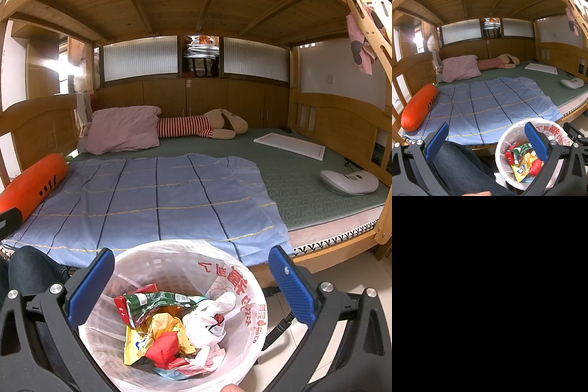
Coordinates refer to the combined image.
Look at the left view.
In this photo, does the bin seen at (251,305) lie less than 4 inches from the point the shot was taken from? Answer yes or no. No.
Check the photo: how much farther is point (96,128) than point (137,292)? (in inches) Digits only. 29.5
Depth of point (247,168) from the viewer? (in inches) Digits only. 30.3
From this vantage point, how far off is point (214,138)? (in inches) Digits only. 49.5
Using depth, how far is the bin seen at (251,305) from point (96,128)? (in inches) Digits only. 49.8
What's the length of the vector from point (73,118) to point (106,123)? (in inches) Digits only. 11.9
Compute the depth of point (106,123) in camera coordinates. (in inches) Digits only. 42.5
